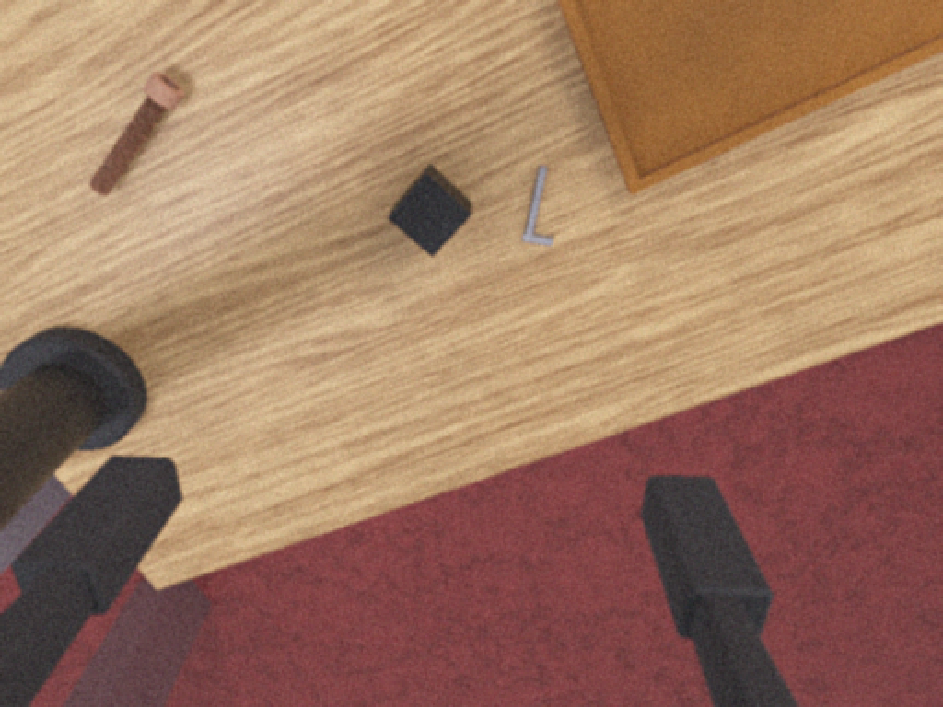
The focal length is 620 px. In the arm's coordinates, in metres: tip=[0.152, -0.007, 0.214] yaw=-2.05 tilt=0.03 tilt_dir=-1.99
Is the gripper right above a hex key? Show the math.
Hex key: pixel (535, 210)
Where the gripper would land: (456, 155)
Gap right in the picture ≈ 0.048 m
Gap up in the picture ≈ -0.030 m
Picture right, in the arm's axes = (cos(yaw), sin(yaw)) = (cos(-2.05), sin(-2.05)) = (-0.461, -0.887)
Picture up, in the arm's axes = (-sin(yaw), cos(yaw)) = (0.887, -0.461)
Move = gap right × picture right + gap up × picture up = 0.048 × (-0.461, -0.887) + (-0.030) × (0.887, -0.461) = (-0.049, -0.029) m
Target = tip + move = (0.152, -0.007) + (-0.049, -0.029) = (0.103, -0.036) m
Length of the move = √((-0.049)² + (-0.029)²) = 0.057 m
Lined up (within 0.02 m)? 0.057 ≥ 0.02, so no
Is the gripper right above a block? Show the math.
Block: pixel (431, 210)
Where the gripper would land: (456, 155)
Gap right in the picture ≈ -0.013 m
Gap up in the picture ≈ -0.025 m
Picture right, in the arm's axes = (cos(yaw), sin(yaw)) = (cos(-2.05), sin(-2.05)) = (-0.461, -0.887)
Picture up, in the arm's axes = (-sin(yaw), cos(yaw)) = (0.887, -0.461)
Move = gap right × picture right + gap up × picture up = -0.013 × (-0.461, -0.887) + (-0.025) × (0.887, -0.461) = (-0.016, 0.023) m
Target = tip + move = (0.152, -0.007) + (-0.016, 0.023) = (0.136, 0.016) m
Length of the move = √((-0.016)² + 0.023²) = 0.028 m
Lined up (within 0.02 m)? 0.028 ≥ 0.02, so no
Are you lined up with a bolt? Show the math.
Bolt: pixel (137, 131)
Where the gripper would land: (456, 155)
Gap right in the picture ≈ -0.180 m
Gap up in the picture ≈ 0.011 m
Picture right, in the arm's axes = (cos(yaw), sin(yaw)) = (cos(-2.05), sin(-2.05)) = (-0.461, -0.887)
Picture up, in the arm's axes = (-sin(yaw), cos(yaw)) = (0.887, -0.461)
Move = gap right × picture right + gap up × picture up = -0.180 × (-0.461, -0.887) + 0.011 × (0.887, -0.461) = (0.093, 0.155) m
Target = tip + move = (0.152, -0.007) + (0.093, 0.155) = (0.245, 0.148) m
Length of the move = √(0.093² + 0.155²) = 0.181 m
Lined up (within 0.02 m)? 0.181 ≥ 0.02, so no
